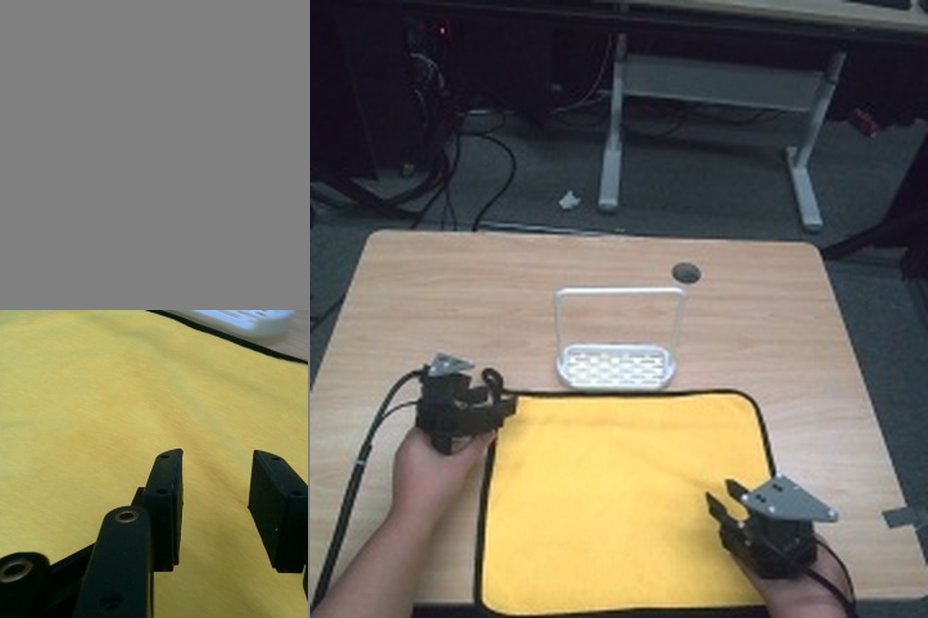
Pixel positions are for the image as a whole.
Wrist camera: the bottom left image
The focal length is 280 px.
**Question:** In this photo, does the cloth located at 117,406 lie less than 8 centimeters from the point the shot was taken from?
**Answer:** No

**Question:** Distance from camera: which is greater, the surface at 40,513 or the surface at 273,578?
**Answer:** The surface at 40,513

**Question:** Is it more than 10 centimeters from the camera to the surface at 136,602?
**Answer:** No

**Question:** What's the length of the vector from the surface at 273,578 to the cloth located at 117,406?
**Answer:** 14.6 centimeters

